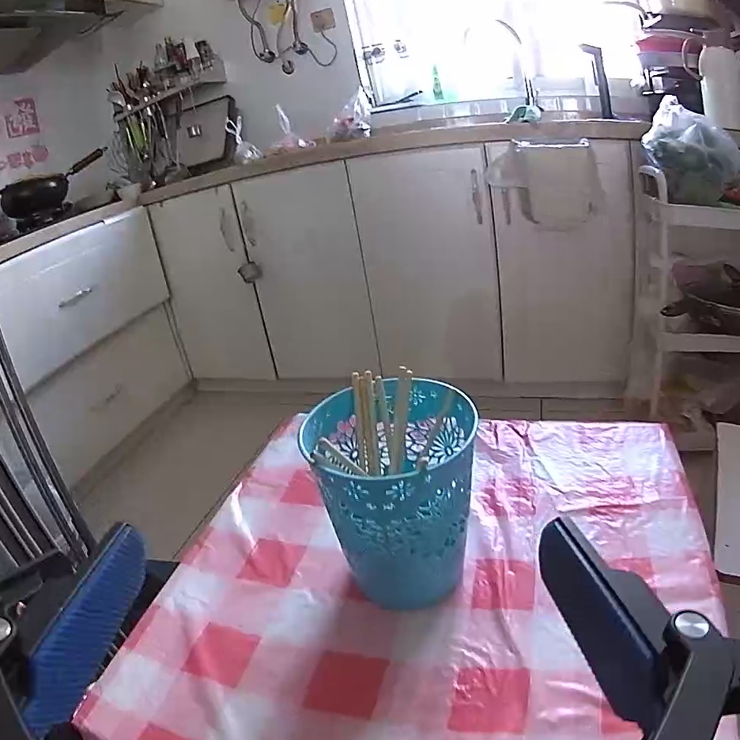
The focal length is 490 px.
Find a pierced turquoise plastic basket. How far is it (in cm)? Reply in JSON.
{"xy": [398, 526], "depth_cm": 31.9}
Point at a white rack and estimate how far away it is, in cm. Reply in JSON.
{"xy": [657, 209], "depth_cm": 79.2}
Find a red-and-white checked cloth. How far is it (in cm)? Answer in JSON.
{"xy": [332, 738], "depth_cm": 27.9}
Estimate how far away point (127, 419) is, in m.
1.485
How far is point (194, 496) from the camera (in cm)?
127.9
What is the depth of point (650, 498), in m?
0.412
